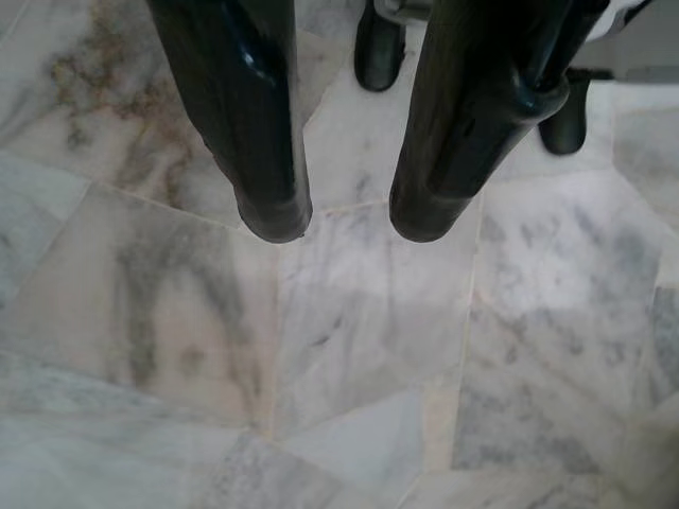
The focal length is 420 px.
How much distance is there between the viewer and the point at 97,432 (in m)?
0.724

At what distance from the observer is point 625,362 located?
2.376ft

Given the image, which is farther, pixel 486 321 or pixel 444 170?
pixel 486 321

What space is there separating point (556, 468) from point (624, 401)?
16.8 centimetres

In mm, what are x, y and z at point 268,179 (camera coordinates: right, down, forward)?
(-13, -12, 72)

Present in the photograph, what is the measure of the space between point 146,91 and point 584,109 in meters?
0.650

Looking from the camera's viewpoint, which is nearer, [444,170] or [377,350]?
[444,170]

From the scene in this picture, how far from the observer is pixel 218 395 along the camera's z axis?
27.81 inches

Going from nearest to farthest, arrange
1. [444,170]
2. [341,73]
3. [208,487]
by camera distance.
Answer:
[444,170] → [341,73] → [208,487]

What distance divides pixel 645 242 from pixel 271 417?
2.248ft

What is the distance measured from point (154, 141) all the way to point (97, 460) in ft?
1.845

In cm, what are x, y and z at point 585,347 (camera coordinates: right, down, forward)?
(41.1, 16.0, 71.6)

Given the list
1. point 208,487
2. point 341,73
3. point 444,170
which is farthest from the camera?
point 208,487

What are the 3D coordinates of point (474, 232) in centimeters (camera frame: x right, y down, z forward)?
(21.0, -3.3, 67.4)

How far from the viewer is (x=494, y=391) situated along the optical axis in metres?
0.723

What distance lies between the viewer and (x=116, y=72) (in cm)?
61.8

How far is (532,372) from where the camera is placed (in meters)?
0.720

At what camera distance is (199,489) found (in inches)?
29.10

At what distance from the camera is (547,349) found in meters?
0.714

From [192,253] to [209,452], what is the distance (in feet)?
1.138

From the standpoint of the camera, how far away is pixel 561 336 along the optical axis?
0.711 metres

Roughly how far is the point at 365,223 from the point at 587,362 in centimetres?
45.1
